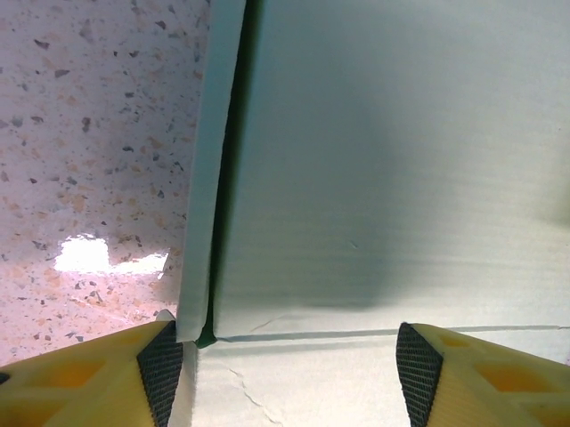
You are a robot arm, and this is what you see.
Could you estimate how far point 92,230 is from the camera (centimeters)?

11.0 cm

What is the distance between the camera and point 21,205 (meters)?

0.102 m

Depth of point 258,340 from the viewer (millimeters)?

100 mm

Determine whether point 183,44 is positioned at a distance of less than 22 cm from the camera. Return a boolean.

true

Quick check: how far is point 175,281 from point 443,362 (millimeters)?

91 mm

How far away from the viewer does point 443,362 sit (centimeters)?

6.8 cm

